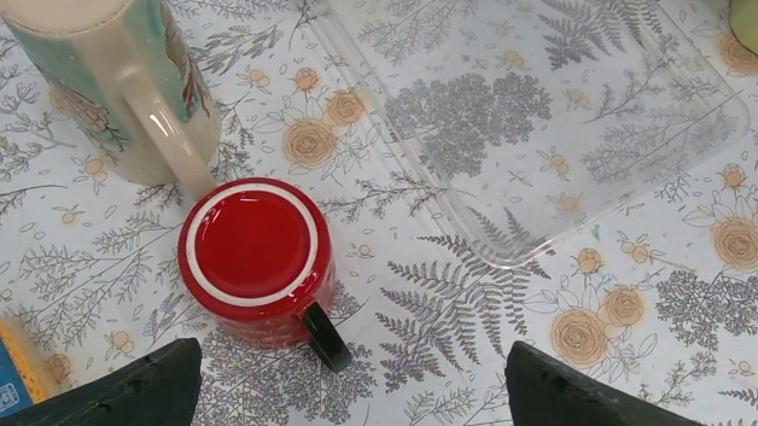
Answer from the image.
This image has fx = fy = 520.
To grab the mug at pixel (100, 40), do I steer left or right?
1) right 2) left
2)
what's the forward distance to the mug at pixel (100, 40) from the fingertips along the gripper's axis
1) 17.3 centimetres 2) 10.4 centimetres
1)
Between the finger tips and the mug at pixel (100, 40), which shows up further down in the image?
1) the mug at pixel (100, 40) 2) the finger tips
2)
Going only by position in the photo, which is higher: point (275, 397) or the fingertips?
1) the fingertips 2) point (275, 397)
1)
